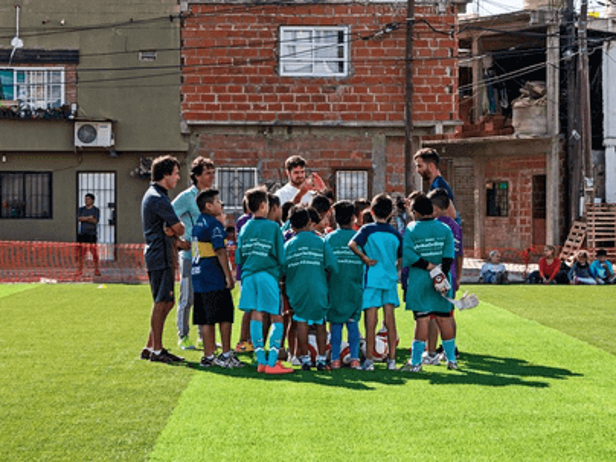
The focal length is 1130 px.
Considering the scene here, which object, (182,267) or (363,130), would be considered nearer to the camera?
(182,267)

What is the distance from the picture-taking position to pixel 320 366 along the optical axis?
10273 mm

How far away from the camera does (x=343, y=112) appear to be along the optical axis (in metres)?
29.0

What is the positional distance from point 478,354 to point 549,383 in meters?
2.12

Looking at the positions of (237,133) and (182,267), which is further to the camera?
(237,133)

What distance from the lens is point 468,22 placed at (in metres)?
35.6

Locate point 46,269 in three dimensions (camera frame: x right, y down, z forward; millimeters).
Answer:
(-5839, 851, 25187)

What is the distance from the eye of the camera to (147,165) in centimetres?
2970

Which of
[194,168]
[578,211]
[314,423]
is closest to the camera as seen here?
[314,423]

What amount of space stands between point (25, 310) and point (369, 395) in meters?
8.78

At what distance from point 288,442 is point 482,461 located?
4.01ft

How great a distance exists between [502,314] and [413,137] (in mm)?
14293

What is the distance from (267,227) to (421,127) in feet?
64.4

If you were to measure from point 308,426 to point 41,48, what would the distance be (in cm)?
2353

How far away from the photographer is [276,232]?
10195mm

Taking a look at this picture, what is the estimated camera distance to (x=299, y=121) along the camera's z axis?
29.0 metres

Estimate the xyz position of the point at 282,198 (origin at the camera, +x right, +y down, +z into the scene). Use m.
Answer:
(-0.26, -0.33, 11.71)

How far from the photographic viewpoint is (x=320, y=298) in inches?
400

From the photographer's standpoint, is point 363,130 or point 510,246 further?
point 510,246

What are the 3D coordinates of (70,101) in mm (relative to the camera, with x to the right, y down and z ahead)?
(-6151, -3362, 29266)

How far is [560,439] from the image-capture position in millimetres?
7043

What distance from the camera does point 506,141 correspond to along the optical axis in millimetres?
34844

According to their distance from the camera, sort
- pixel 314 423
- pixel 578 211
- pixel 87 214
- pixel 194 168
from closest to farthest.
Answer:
1. pixel 314 423
2. pixel 194 168
3. pixel 87 214
4. pixel 578 211
